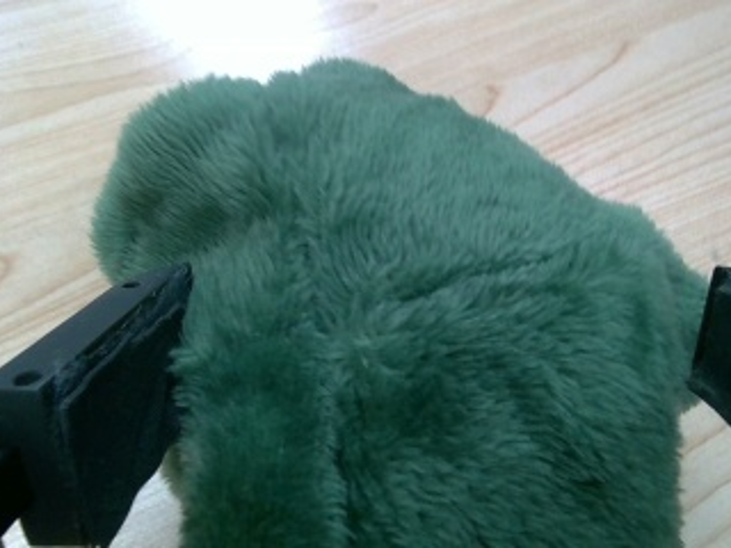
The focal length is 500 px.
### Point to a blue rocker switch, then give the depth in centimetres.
I can't spot any blue rocker switch.

